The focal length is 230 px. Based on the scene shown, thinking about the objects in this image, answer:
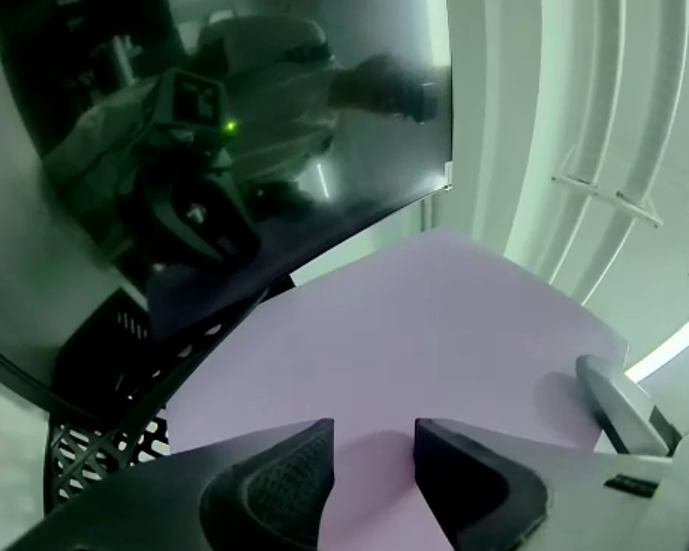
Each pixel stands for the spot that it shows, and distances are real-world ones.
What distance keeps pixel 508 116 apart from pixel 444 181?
821 millimetres

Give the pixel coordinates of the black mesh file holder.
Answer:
(92,421)

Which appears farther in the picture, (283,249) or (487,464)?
(283,249)

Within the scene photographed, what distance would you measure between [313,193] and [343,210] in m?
0.03

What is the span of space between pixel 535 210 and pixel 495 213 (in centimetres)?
18.4

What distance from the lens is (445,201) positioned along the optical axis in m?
0.85

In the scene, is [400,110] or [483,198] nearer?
[400,110]

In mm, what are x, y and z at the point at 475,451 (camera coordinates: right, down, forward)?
(45, 62, 56)

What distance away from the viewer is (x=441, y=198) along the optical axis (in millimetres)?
862

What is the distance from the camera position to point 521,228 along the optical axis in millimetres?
863

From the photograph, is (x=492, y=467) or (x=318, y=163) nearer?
(x=492, y=467)

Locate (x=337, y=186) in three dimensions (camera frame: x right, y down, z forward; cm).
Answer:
(-0.5, -5.5, 13.8)

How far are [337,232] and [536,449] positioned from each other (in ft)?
0.51

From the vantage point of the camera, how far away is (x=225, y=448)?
0.214 feet

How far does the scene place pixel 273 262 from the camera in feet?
0.45

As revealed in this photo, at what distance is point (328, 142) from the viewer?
0.396ft

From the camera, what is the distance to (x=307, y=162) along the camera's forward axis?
12.0 cm

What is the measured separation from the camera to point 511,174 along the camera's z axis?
73.6 centimetres
